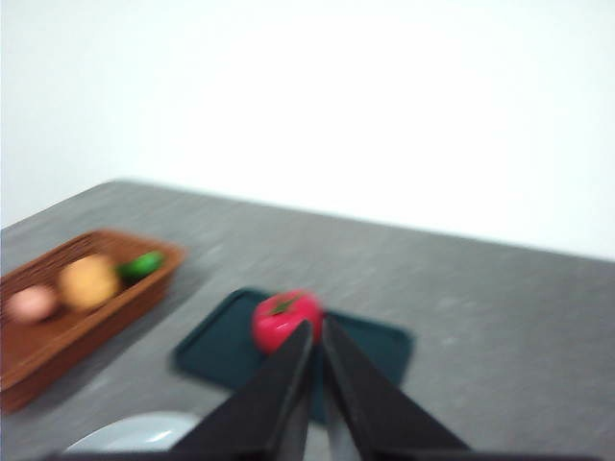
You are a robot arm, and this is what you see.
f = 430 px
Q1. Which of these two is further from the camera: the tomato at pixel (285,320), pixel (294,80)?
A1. Pixel (294,80)

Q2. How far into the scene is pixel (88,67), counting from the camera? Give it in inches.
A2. Around 35.5in

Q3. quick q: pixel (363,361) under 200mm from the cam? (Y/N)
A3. Y

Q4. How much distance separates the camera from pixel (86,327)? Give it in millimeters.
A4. Around 485mm

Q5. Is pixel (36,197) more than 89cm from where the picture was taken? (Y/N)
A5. Y

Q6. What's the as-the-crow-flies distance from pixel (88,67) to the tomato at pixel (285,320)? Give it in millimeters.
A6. Around 744mm

